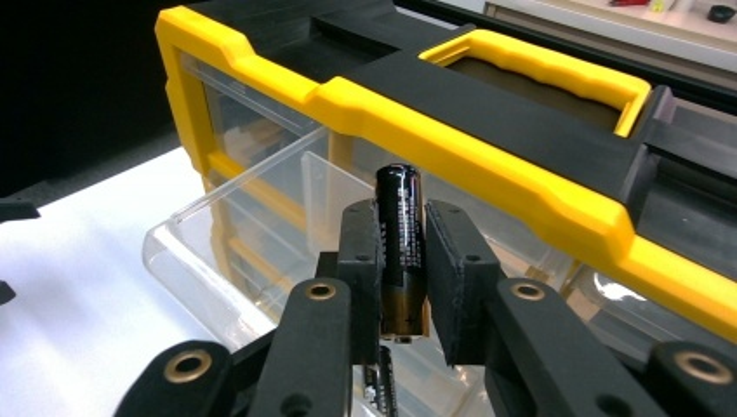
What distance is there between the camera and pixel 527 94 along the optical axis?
0.695 ft

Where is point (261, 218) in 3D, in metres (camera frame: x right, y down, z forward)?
(-0.048, 0.004, 0.171)

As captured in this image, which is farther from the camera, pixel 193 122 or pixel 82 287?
pixel 82 287

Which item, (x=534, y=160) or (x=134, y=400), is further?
(x=534, y=160)

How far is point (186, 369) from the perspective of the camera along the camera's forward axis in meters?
0.058

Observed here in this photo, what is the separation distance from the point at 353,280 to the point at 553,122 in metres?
0.126

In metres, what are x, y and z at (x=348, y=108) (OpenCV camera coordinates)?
(-0.008, -0.042, 0.158)

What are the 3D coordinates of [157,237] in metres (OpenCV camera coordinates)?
(-0.069, 0.009, 0.123)

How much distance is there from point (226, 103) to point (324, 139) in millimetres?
102

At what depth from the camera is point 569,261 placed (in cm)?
13.3

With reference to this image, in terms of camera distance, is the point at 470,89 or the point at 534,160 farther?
the point at 470,89

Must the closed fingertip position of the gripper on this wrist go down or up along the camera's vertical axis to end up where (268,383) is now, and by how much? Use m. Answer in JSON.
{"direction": "down", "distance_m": 0.017}

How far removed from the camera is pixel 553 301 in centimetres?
6.7

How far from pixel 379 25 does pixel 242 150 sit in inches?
4.79

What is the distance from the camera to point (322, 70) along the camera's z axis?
19.3cm

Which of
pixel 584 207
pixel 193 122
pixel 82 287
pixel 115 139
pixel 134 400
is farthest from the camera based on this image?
pixel 115 139

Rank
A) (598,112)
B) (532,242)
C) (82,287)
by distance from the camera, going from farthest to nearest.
(82,287) → (598,112) → (532,242)

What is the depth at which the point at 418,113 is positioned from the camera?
154mm

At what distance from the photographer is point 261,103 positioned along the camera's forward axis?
0.641 ft

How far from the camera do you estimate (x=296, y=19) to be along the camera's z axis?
0.740ft

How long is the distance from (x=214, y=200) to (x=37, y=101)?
1.017 m

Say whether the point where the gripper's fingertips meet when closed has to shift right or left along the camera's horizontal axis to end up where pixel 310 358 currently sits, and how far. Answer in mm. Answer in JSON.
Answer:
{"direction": "left", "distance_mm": 17}

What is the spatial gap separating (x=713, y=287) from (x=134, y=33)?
1.182 m

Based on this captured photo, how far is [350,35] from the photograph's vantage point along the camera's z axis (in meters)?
0.217

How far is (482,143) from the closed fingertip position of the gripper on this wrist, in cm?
5.5

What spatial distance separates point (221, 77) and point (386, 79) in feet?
0.319

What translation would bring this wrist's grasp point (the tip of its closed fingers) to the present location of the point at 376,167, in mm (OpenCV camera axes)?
(-5, -26, 71)
